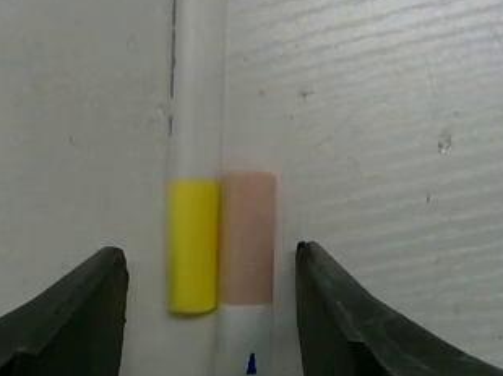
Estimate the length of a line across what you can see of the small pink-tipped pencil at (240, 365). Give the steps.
Actual size ≈ 1.3 cm
Endpoints: (215, 365), (269, 367)
Apparent size = sqrt((269 - 215)^2 + (367 - 365)^2) = 54 px
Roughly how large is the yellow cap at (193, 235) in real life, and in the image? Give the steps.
Actual size ≈ 3.1 cm
Endpoints: (193, 180), (193, 313)
Apparent size = 313 - 180 = 133 px
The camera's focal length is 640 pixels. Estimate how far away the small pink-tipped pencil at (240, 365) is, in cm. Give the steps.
Distance from the camera = focal length * actual size / apparent size = 640 * 1.3 / 54 = 15.4 cm
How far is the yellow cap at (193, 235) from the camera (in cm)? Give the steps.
Distance from the camera = focal length * actual size / apparent size = 640 * 3.1 / 133 = 14.9 cm
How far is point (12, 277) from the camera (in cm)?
16.0
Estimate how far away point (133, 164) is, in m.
0.157
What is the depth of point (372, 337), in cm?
9.0
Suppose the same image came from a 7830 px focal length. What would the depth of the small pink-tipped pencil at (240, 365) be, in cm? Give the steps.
Distance from the camera = focal length * actual size / apparent size = 7830 * 1.3 / 54 = 188.5 cm
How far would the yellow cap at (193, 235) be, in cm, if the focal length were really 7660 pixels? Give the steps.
Distance from the camera = focal length * actual size / apparent size = 7660 * 3.1 / 133 = 178.5 cm
